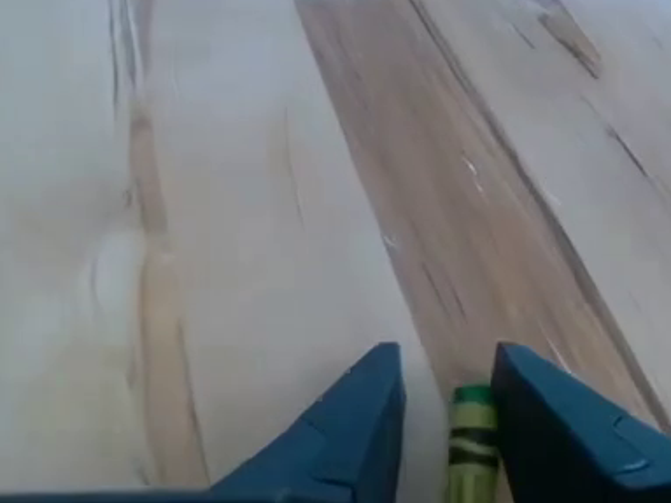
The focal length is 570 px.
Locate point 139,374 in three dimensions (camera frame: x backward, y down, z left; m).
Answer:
(-0.091, 0.019, 0.030)

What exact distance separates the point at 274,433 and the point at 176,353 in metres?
0.021

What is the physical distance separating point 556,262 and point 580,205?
15 millimetres

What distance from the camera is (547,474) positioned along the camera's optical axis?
0.236ft

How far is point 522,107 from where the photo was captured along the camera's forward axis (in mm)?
124

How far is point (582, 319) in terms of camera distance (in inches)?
3.90

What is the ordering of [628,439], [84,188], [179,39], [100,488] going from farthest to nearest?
[179,39] → [84,188] → [100,488] → [628,439]

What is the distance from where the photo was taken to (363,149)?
0.116 m

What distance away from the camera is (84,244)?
102 millimetres

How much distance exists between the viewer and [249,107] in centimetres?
12.0

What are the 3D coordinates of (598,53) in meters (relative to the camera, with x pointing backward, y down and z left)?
(-0.135, -0.048, -0.064)

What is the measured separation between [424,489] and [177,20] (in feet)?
0.360

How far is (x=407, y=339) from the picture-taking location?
0.096 meters

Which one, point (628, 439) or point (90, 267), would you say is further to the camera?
point (90, 267)

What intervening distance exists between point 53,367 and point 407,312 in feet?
0.186

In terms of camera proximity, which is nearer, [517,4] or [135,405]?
[135,405]

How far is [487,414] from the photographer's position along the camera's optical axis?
87 mm

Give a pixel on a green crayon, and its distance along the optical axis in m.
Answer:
(470,477), 0.082 m
